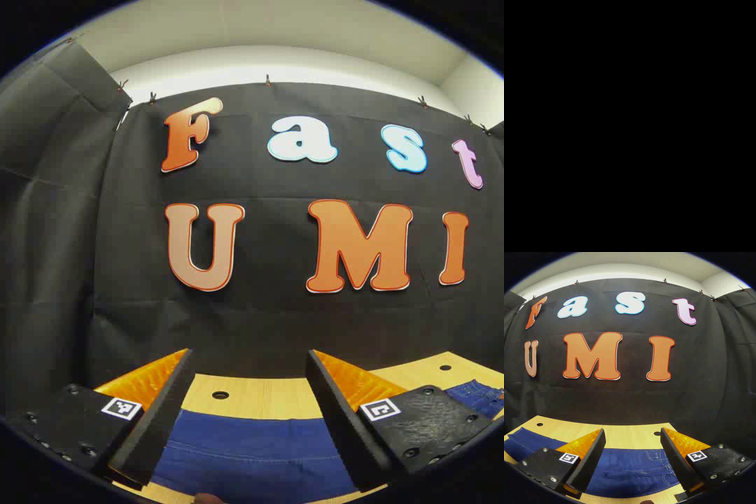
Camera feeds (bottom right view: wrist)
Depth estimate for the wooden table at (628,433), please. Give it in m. about 0.639 metres
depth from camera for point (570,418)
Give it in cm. about 71.0 centimetres
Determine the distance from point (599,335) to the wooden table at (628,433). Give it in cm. about 73.8 centimetres
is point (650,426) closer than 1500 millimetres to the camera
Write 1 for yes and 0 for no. 1
